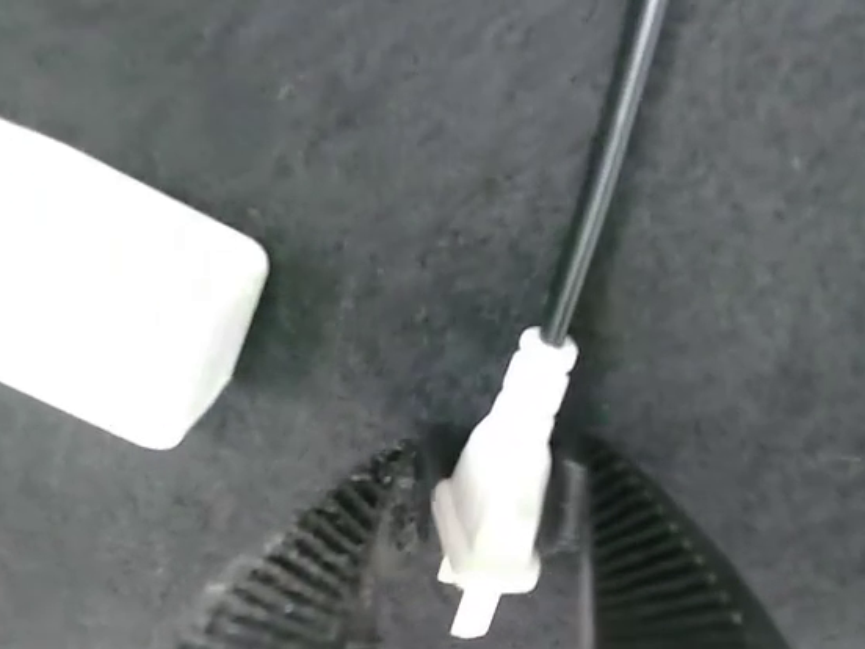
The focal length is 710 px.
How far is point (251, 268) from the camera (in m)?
0.105
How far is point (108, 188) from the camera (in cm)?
10.1
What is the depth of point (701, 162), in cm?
9.4
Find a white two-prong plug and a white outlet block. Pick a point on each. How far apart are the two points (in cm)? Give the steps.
White two-prong plug: pixel (499, 511), depth: about 11.2 cm
White outlet block: pixel (112, 297), depth: about 10.0 cm
Offset across the image: about 6.4 cm
Depth offset = 11.2 - 10.0 = 1.2 cm
Straight-line distance = sqrt(offset across the image^2 + depth offset^2) = sqrt(6.4^2 + 1.2^2) = 6.5 cm
